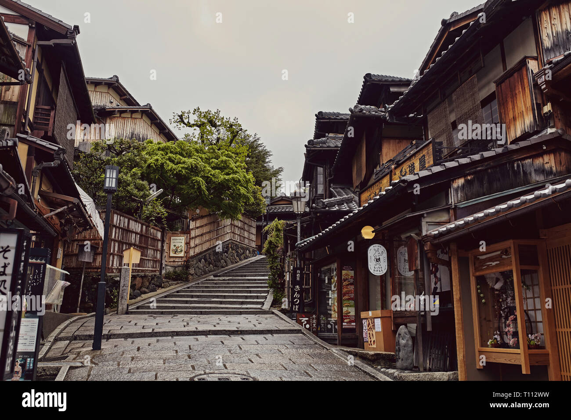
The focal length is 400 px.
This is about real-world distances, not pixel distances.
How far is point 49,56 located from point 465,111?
15333 mm

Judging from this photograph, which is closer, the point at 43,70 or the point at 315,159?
the point at 43,70

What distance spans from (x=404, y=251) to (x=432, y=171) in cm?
270

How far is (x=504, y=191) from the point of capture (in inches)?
306

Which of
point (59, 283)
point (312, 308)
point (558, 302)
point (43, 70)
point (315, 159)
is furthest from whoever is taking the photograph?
point (315, 159)

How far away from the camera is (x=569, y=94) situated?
7727 millimetres

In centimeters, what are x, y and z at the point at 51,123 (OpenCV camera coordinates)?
(-860, -317, 1458)

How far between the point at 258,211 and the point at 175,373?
3246cm

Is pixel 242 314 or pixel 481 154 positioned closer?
pixel 481 154

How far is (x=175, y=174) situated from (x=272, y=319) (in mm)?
13782

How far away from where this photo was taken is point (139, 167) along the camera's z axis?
25.7 metres

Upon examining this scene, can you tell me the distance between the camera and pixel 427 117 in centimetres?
1320

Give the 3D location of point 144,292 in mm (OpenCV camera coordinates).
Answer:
(-8047, 4708, 22672)

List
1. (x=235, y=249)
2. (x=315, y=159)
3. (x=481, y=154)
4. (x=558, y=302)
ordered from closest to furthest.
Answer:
(x=558, y=302)
(x=481, y=154)
(x=315, y=159)
(x=235, y=249)

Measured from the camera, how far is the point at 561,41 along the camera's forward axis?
8.02 metres

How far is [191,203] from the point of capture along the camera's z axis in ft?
93.0

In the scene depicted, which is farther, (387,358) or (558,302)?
(387,358)

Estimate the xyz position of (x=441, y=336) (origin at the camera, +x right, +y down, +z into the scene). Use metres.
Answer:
(3.17, 2.57, 8.05)

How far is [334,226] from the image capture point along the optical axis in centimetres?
1254

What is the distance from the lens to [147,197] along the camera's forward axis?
2430 centimetres

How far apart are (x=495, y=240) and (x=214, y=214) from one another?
1027 inches

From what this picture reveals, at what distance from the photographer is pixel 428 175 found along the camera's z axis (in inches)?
335

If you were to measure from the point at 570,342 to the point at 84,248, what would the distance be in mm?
18278
